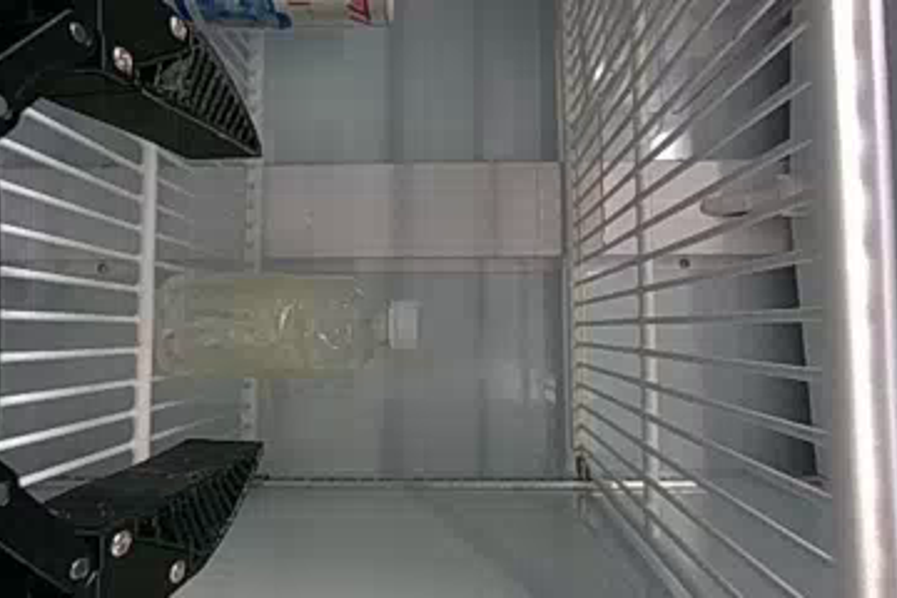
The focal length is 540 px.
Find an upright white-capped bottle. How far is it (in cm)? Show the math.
Location: (287, 327)
Opposite edges: (158, 326), (417, 326)
Apparent span = 417 - 158 = 259 px
Physical span: about 14.7 cm
Depth = focal length * physical span / apparent span = 540 * 14.7 / 259 = 30.6 cm
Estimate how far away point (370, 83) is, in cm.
50.1
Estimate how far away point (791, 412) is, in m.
0.471
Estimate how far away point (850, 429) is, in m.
0.132
